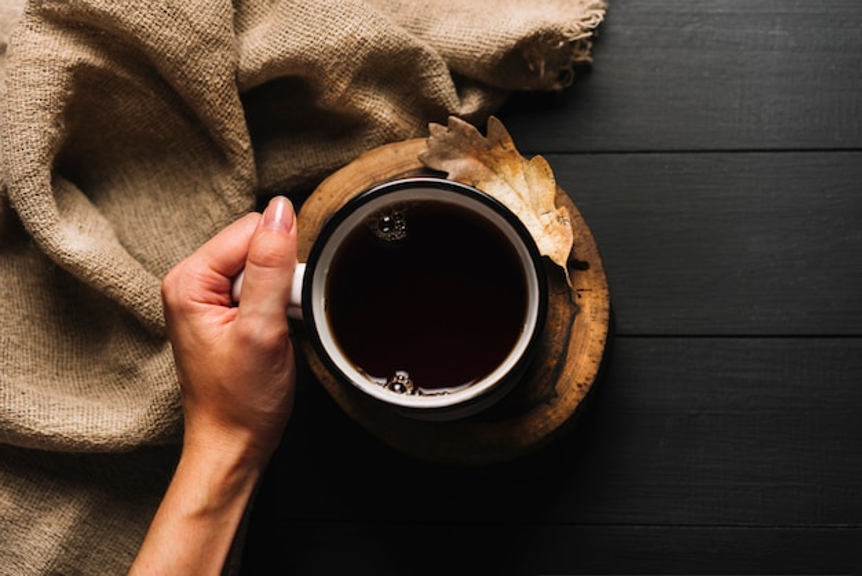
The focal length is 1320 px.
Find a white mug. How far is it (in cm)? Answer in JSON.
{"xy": [424, 296], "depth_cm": 49.8}
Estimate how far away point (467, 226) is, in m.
0.488
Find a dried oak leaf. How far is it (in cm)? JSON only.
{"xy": [504, 179], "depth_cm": 52.6}
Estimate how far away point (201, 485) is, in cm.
51.8
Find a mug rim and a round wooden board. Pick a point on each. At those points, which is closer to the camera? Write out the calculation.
Mug rim: pixel (470, 392), depth ≈ 46.6 cm
Round wooden board: pixel (544, 374), depth ≈ 51.9 cm
Depths: 46.6 < 51.9
Closer: mug rim
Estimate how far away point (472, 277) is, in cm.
49.6
